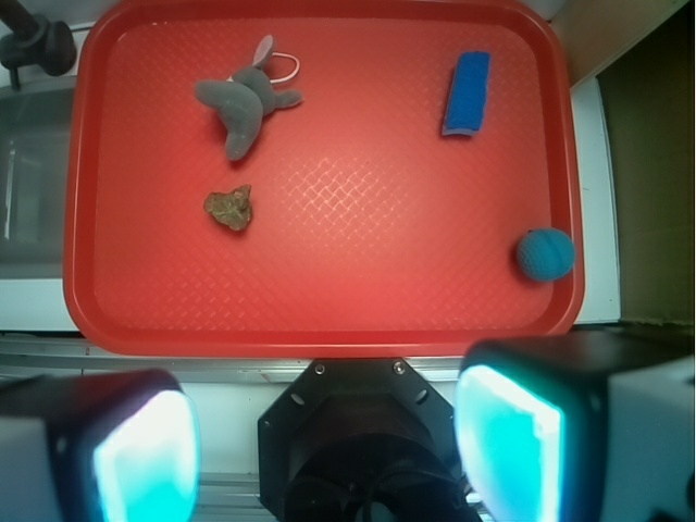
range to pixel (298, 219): 288 mm
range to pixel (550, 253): 258 mm
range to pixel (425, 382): 270 mm
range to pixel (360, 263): 287 mm
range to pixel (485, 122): 297 mm
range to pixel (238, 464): 278 mm
